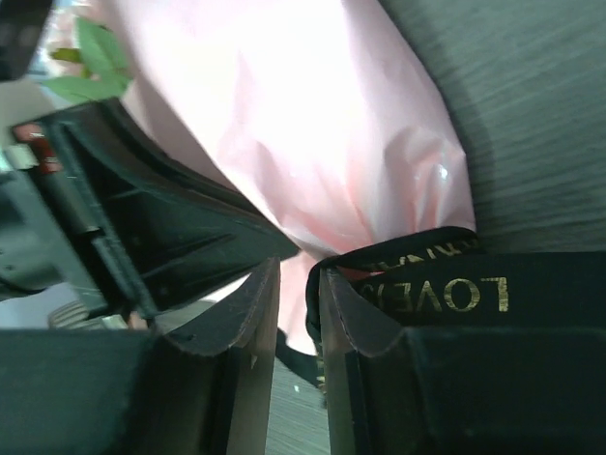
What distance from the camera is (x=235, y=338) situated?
0.239ft

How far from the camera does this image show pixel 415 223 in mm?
141

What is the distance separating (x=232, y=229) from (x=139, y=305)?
0.181ft

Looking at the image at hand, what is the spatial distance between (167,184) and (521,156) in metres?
0.14

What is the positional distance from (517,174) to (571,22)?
1.94 inches

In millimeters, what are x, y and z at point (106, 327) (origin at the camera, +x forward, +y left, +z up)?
(169, 88, -45)

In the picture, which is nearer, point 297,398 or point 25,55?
point 25,55

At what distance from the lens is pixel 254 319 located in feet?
0.29

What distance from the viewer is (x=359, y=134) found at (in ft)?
0.47

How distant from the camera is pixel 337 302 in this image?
3.88 inches

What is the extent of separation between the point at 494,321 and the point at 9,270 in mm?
196

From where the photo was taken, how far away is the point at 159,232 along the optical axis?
0.17 m

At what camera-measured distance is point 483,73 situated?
13.9 cm

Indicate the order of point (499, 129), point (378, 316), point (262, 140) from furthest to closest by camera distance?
point (262, 140) → point (499, 129) → point (378, 316)

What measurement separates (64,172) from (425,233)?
5.55 inches

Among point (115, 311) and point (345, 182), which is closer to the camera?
point (345, 182)

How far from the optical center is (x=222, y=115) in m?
0.17

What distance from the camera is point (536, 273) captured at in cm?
11.8

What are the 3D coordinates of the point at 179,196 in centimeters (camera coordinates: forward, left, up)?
(16.9, 5.5, 1.4)

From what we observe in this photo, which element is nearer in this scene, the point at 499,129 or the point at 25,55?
the point at 499,129

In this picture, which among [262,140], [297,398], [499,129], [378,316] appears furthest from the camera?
[297,398]

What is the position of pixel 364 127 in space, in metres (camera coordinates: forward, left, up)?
(0.142, -0.023, 0.037)

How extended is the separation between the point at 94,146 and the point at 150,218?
0.125 ft
